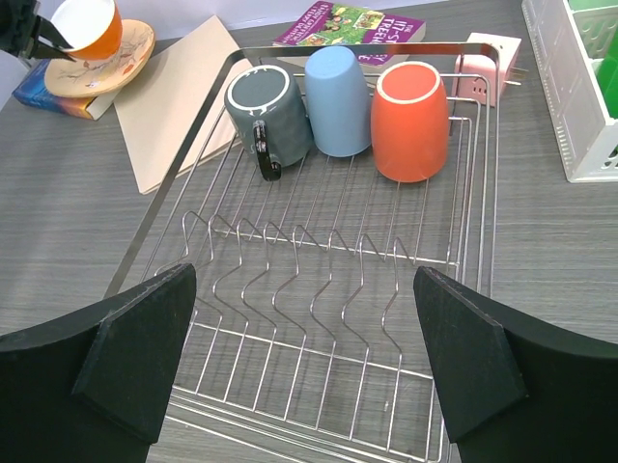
Could you estimate how far the orange cup located at (411, 121) is from the camera?
Answer: Estimated at 35.0 centimetres.
Give me the depth of the grey mug located at (270, 108).
Answer: The depth is 39.7 centimetres.
Please tell me whether the purple book located at (352, 21) or the light-blue cup located at (338, 96) is farther from the camera.
Answer: Probably the purple book.
What's the camera's distance to the spot at (358, 129)?
Answer: 42.8 centimetres from the camera.
Tell me the distance from the viewpoint to the spot at (245, 120).
Answer: The depth is 40.7 centimetres.
